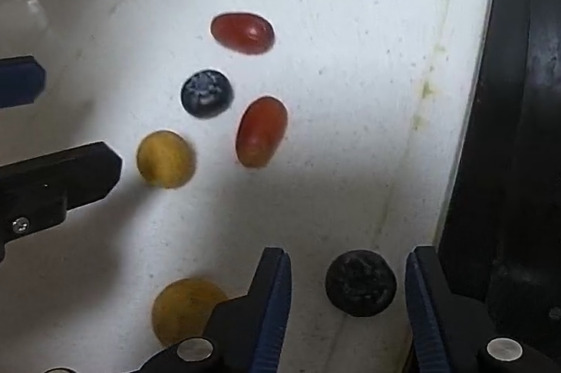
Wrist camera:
Prompt: Tell me how wide the dark round fruit at (360, 282) is. Roughly is fine.
Response: 22mm

Prompt: I'd like to know the distance between the dark round fruit at (360, 282) and the yellow fruit at (185, 306). Roughly is fine.
Response: 55mm

